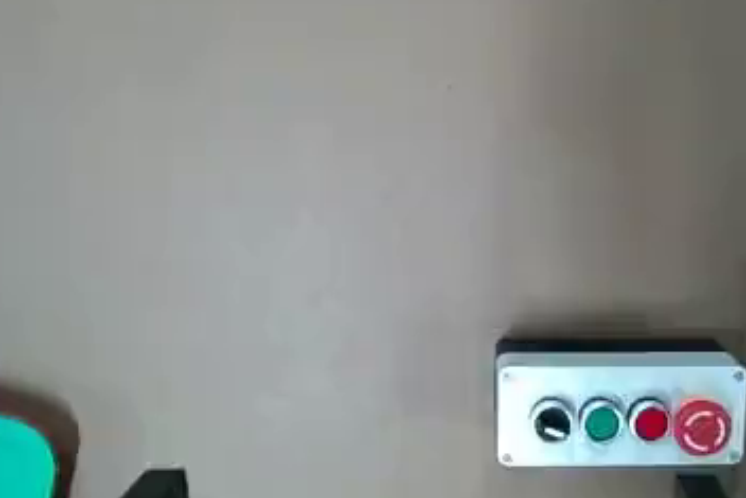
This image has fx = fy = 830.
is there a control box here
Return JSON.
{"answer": true}
